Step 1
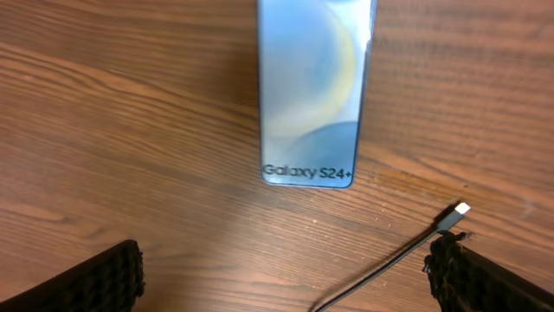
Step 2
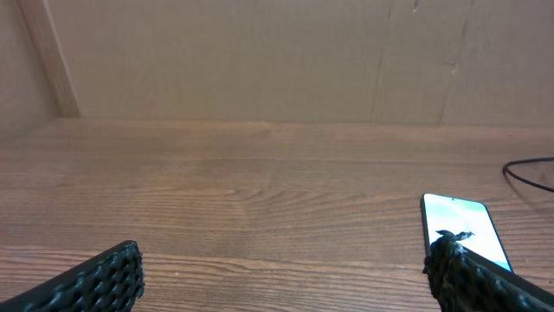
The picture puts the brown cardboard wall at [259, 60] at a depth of 57.0cm.
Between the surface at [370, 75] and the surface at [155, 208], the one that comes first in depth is the surface at [155, 208].
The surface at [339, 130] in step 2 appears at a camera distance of 58.5cm.
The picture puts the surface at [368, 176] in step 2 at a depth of 43.7cm.
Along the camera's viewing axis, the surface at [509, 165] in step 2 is 45.7cm out.
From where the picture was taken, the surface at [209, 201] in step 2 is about 38.7cm away.
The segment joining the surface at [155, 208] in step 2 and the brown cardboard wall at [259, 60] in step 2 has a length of 35.2cm.
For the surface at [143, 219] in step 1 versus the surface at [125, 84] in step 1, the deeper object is the surface at [143, 219] in step 1.
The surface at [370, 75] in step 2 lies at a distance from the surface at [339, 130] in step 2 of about 12.5cm.
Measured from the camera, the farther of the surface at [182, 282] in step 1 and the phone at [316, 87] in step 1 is the surface at [182, 282] in step 1.
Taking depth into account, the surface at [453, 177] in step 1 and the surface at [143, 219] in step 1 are 28.4cm apart.
